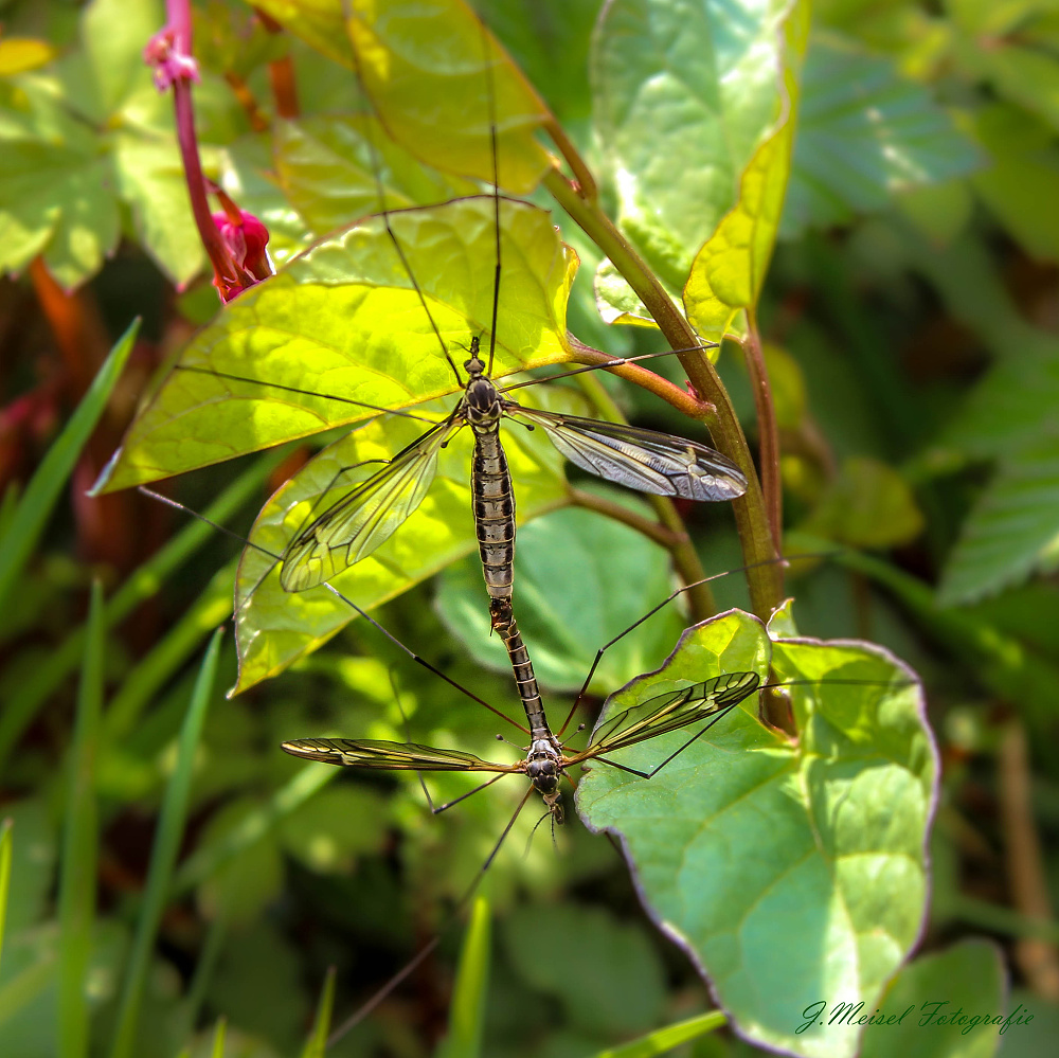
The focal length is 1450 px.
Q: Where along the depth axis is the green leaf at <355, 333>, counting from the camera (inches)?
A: roughly 3.9 in
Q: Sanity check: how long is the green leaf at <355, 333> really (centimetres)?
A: roughly 3.6 cm
